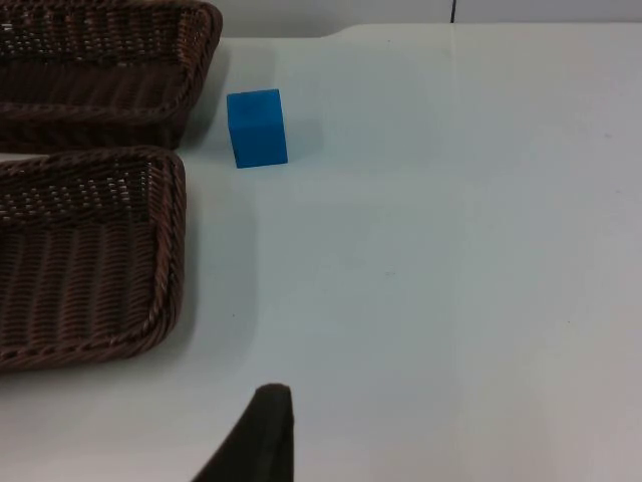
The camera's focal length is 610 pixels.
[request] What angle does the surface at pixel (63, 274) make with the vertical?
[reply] ~89°.
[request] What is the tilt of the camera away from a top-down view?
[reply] ~41°.
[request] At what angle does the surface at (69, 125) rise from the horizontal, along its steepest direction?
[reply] ~65°.
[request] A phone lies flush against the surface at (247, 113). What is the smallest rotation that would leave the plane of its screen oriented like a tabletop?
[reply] ~3°.
